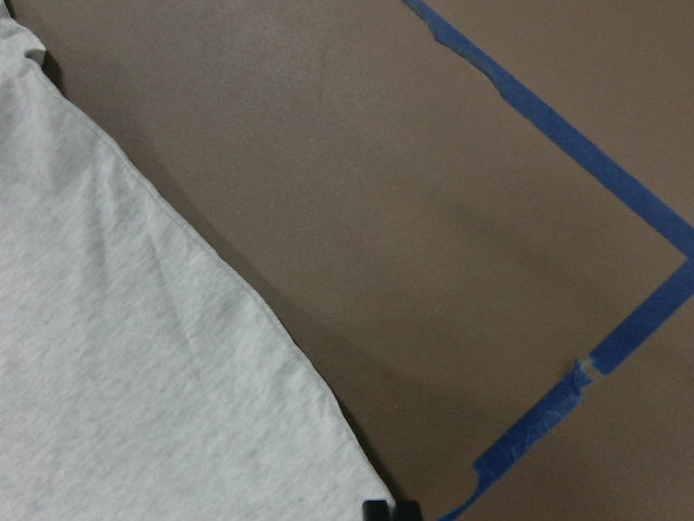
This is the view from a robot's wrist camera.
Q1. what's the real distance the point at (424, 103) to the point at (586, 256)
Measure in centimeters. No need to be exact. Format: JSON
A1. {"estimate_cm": 9}

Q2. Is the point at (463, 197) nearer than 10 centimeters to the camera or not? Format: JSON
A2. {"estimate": false}

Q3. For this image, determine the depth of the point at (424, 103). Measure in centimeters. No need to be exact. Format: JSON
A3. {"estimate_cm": 22}

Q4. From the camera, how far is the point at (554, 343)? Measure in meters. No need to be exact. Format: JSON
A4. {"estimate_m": 0.19}

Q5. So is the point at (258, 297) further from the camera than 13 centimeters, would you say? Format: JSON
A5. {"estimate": true}

